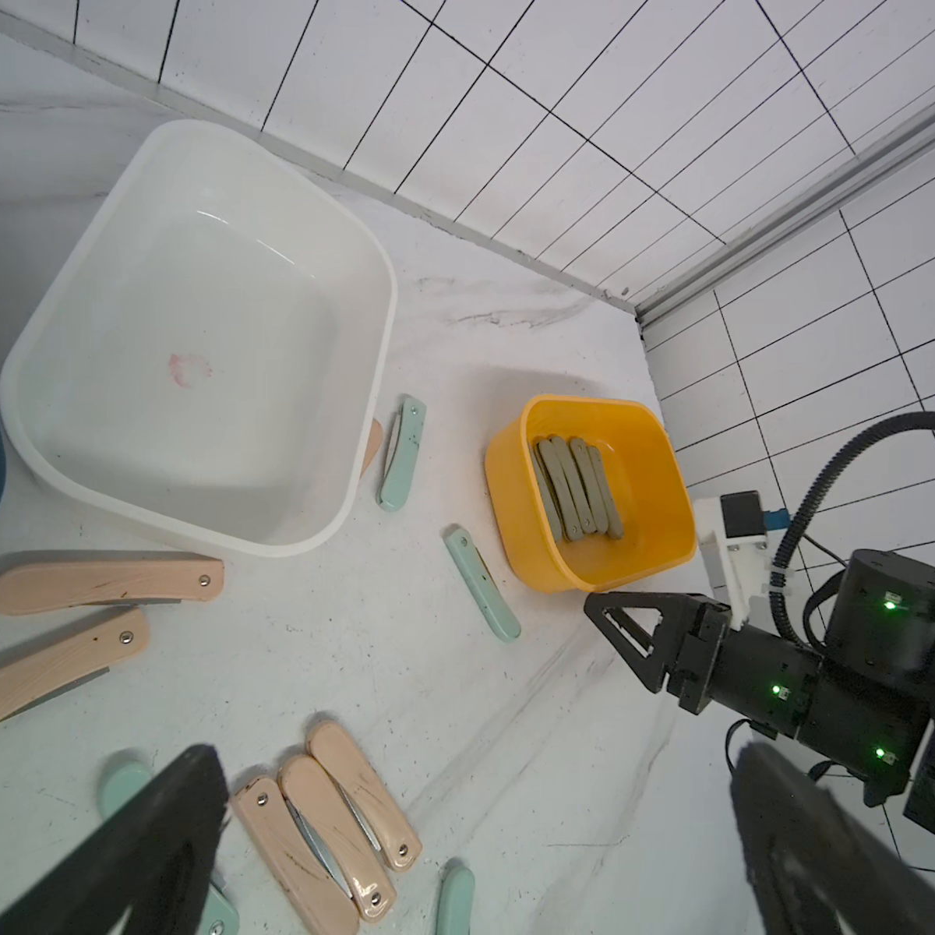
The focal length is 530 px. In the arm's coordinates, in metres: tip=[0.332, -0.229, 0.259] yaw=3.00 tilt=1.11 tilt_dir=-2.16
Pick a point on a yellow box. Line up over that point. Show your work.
Yellow box: pixel (593, 562)
Going straight down, the gripper lands at: (151, 761)
Offset right in the picture: about 0.355 m
Offset up in the picture: about 0.162 m
Picture right, in the arm's axes = (cos(yaw), sin(yaw)) = (cos(3.00), sin(3.00)) = (-0.990, 0.141)
Picture up, in the arm's axes = (-sin(yaw), cos(yaw)) = (-0.141, -0.990)
Move = offset right * picture right + offset up * picture up = 0.355 * (-0.990, 0.141) + 0.162 * (-0.141, -0.990) = (-0.374, -0.110) m
New position = tip + move = (0.332, -0.229) + (-0.374, -0.110) = (-0.042, -0.339) m
Length of the move = sqrt((-0.374)^2 + (-0.110)^2) = 0.390 m
Lined up before moving (within 0.02 m)? 0.390 >= 0.02, so no
